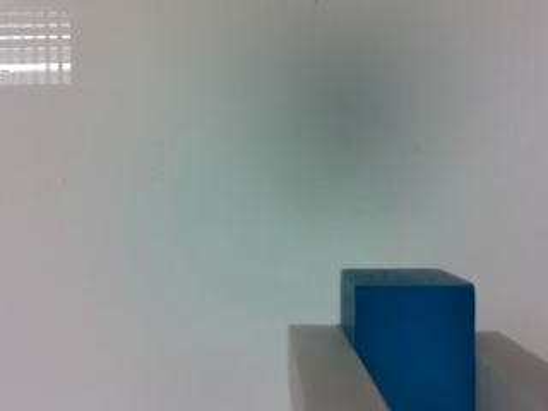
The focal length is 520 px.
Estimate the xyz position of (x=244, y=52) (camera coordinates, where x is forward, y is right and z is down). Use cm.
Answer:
(23.0, -1.4, -6.7)

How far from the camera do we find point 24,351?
9.31 inches

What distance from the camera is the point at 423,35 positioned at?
0.230 metres

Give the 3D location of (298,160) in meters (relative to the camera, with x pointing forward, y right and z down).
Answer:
(0.232, 0.010, -0.020)

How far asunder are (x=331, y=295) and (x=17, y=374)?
5.69 inches

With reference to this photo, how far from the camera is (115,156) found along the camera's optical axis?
233mm

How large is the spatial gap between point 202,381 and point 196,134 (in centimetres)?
11.0

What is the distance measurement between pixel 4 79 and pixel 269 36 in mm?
117

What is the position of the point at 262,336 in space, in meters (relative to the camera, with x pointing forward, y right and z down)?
(0.236, -0.006, 0.059)

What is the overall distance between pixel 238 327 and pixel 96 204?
8.4 centimetres

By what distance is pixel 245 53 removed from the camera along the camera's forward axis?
0.230 meters

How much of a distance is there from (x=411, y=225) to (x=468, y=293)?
8.1cm

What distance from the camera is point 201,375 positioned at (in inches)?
9.32

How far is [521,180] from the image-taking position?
233 millimetres

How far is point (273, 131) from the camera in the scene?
23.2cm

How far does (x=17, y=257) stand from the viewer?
9.24 inches

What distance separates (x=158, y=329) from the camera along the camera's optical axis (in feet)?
0.774

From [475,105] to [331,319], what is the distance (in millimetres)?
114
